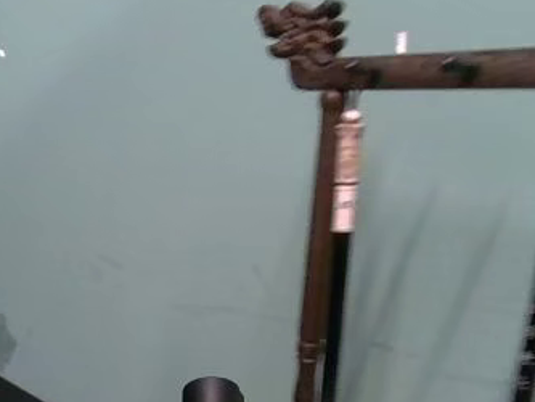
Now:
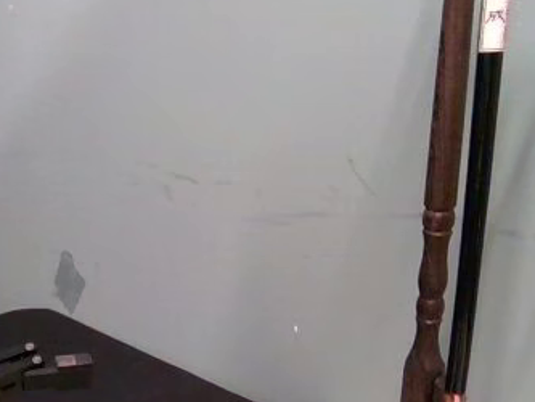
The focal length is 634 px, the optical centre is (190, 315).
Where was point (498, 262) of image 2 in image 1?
[373, 371]
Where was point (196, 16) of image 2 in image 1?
[130, 122]
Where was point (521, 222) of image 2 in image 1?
[391, 339]
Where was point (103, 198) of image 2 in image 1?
[38, 269]
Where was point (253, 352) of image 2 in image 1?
out of view
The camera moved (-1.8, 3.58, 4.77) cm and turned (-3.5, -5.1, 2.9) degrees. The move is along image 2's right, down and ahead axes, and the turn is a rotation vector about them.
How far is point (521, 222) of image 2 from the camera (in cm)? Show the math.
Same point in image 1: (391, 339)
Lens distortion: small
Corrected for the turn = (391, 339) rotated by (3.5, 5.1, -2.9) degrees = (455, 288)
Shift in x = 455 - 521 = -66 px
Pixels from centre = 455 - 190 = 265 px
Depth = (focal length · move right - pixels from centre · move ahead) / shift = (634 · (-1.8) - 265 · 4.77) / (-66) = (-1141.2 - 1264.05) / (-66) = -2405.25 / (-66) = 36.4 cm
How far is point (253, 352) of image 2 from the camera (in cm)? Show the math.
Same point in image 1: out of view, so can't triangulate
Depth by eye ≈ 54.8 cm
